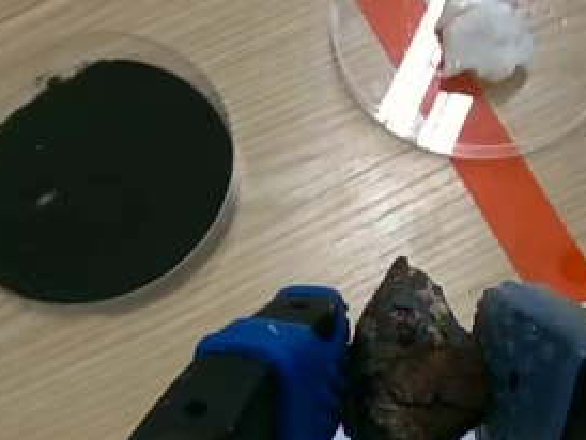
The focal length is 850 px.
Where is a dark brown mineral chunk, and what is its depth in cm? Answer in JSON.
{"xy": [415, 366], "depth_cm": 14.2}
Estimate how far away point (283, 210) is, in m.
0.251
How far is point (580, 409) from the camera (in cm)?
11.6
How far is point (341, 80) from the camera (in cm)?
26.2
